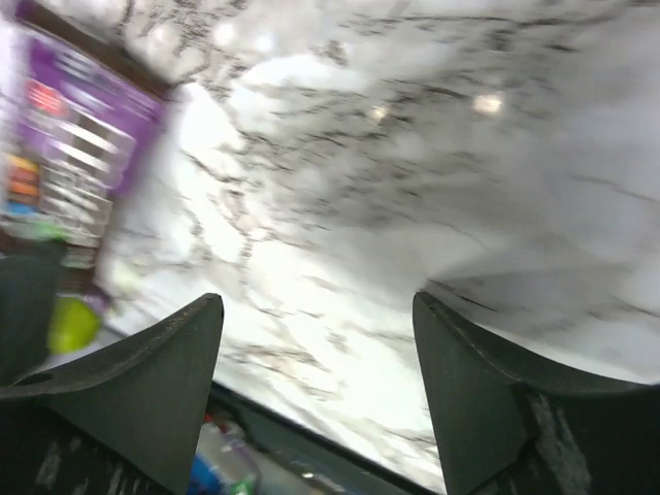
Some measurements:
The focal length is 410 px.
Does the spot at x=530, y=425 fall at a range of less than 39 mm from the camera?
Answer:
No
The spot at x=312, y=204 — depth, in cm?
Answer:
Estimated at 15 cm.
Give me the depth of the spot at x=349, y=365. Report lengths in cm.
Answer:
Close to 22 cm.
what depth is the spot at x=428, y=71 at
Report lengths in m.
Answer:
0.10 m.
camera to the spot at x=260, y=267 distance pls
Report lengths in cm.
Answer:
20 cm from the camera.
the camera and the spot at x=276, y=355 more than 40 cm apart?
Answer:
No
